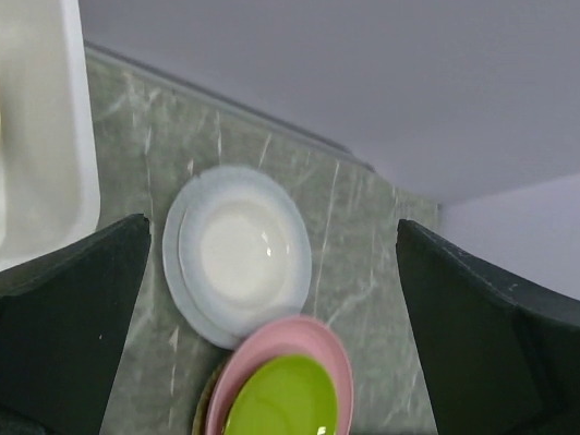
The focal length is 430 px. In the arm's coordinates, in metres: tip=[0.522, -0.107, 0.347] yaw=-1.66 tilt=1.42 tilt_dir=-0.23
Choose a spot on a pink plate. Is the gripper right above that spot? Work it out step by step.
Pink plate: at (292, 336)
Where the gripper would land: (24, 321)
Gap right in the image ≈ 0.257 m
Gap up in the image ≈ 0.010 m (measured in the arm's xy plane; from this camera angle, the point appears below the landing spot)
Image right, in the arm's axes = (cos(yaw), sin(yaw)) = (cos(-1.66), sin(-1.66)) = (-0.089, -0.996)
Image up, in the arm's axes = (-sin(yaw), cos(yaw)) = (0.996, -0.089)
Move = gap right × image right + gap up × image up = 0.257 × (-0.089, -0.996) + 0.010 × (0.996, -0.089) = (-0.013, -0.257) m
Goal = tip + move = (0.522, -0.107) + (-0.013, -0.257) = (0.509, -0.364) m
Length of the move = √((-0.013)² + (-0.257)²) = 0.257 m
Lined up (within 0.02 m)? 0.257 ≥ 0.02, so no
